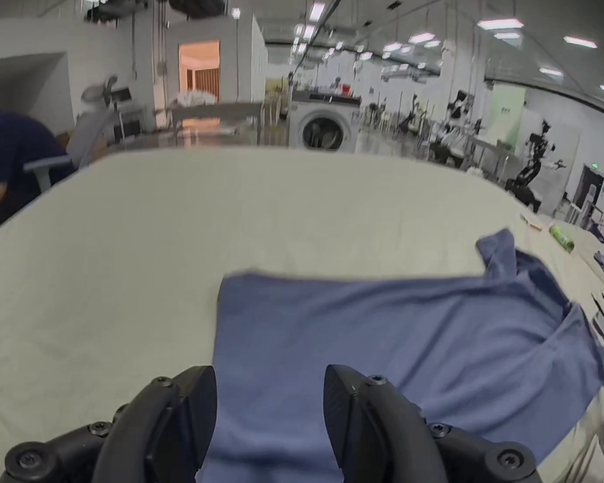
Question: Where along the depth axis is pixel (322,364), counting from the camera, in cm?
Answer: 23.1 centimeters.

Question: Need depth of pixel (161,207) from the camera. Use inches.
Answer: 18.3 inches.

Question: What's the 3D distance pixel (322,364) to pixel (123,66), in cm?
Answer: 720.4 centimeters.

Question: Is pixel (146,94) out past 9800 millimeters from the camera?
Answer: No.

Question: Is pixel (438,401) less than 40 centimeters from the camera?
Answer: Yes.

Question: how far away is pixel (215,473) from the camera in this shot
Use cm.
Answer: 13.1 centimeters.

